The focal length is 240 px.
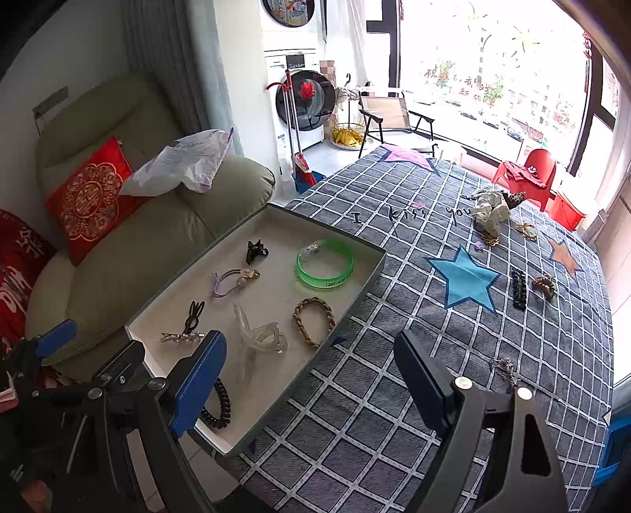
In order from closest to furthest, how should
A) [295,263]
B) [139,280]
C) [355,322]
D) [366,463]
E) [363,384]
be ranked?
[366,463] → [363,384] → [355,322] → [295,263] → [139,280]

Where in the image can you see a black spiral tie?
(217, 410)

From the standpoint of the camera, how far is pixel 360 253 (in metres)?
0.315

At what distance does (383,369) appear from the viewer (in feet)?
0.769

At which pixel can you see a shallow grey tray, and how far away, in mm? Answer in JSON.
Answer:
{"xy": [357, 300], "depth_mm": 261}

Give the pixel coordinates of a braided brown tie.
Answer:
[314,322]

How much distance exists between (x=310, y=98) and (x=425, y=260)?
5.520 feet

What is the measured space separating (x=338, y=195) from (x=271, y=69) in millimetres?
1378

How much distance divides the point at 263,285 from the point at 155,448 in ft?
0.887

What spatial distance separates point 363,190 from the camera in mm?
448

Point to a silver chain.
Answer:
[505, 369]

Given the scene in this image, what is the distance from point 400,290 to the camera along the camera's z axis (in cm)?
29.4

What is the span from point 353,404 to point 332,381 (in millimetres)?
33

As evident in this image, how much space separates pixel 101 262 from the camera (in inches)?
20.78

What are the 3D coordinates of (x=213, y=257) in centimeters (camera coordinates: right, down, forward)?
(-13.9, -1.8, 33.4)

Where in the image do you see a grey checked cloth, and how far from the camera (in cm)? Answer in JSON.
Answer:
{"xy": [434, 316], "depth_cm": 26.6}

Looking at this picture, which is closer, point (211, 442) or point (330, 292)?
point (211, 442)

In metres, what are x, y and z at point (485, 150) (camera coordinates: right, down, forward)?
(1.543, -1.039, 1.506)

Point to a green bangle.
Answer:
(324, 264)

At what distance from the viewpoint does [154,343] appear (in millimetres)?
260

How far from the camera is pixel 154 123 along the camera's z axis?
761mm

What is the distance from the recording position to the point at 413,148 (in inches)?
51.91

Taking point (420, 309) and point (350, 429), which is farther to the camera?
point (420, 309)
